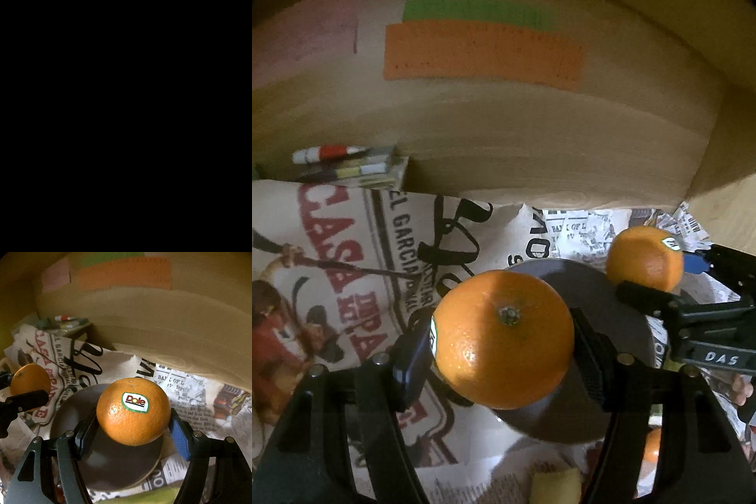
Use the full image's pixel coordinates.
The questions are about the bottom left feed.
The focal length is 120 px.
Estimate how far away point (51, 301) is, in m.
0.244
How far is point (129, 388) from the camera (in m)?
0.092
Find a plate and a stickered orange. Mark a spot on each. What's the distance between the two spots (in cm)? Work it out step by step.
Plate: pixel (74, 407), depth ~ 20.8 cm
Stickered orange: pixel (133, 411), depth ~ 8.0 cm
Gap in the image plane ~ 11.8 cm
Depth gap = 20.8 - 8.0 = 12.8 cm
Total distance = sqrt(gap in the image plane**2 + depth gap**2) = sqrt(11.8**2 + 12.8**2) = 17.4 cm
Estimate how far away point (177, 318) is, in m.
0.185
